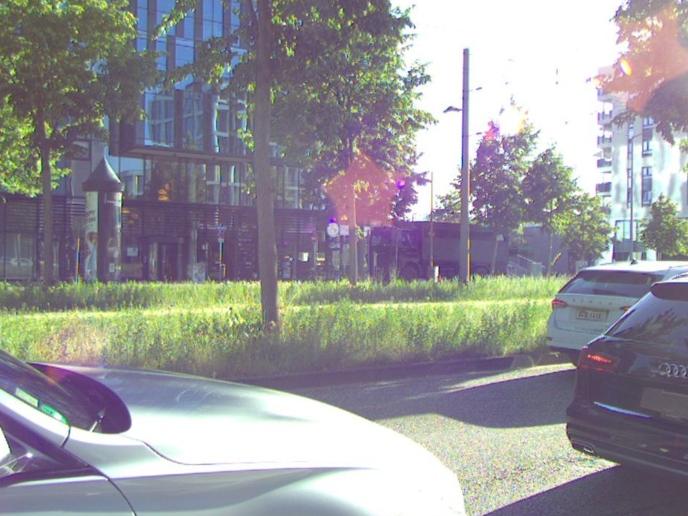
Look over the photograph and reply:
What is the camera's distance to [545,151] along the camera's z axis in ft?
97.1

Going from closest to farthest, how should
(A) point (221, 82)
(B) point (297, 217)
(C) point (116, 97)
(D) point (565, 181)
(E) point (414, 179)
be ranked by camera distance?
(A) point (221, 82)
(C) point (116, 97)
(D) point (565, 181)
(E) point (414, 179)
(B) point (297, 217)

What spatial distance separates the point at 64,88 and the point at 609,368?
679 inches

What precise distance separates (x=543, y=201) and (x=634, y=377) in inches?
1041

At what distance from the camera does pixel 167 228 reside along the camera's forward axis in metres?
46.5

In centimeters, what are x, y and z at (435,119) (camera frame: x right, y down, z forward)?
(291, -435, 2437)

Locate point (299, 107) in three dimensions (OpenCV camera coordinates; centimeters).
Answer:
(-132, -423, 2137)

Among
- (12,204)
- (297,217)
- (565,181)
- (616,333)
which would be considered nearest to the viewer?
(616,333)

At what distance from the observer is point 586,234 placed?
1982 inches

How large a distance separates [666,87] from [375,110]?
1079 centimetres

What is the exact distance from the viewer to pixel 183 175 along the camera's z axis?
47.6 m

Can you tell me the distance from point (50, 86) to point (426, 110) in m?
11.9

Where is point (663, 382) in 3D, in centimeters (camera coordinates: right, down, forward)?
(183, 69, 449)

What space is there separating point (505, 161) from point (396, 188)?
934 centimetres

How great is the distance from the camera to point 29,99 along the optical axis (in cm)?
1780

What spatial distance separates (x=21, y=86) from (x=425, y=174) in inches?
968

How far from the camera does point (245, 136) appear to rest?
917cm

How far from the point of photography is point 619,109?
15911 millimetres

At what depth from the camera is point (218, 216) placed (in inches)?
1978

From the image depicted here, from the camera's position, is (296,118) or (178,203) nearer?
(296,118)

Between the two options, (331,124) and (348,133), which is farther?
(348,133)

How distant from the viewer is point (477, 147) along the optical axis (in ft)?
146

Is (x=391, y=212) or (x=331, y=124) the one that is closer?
(x=331, y=124)
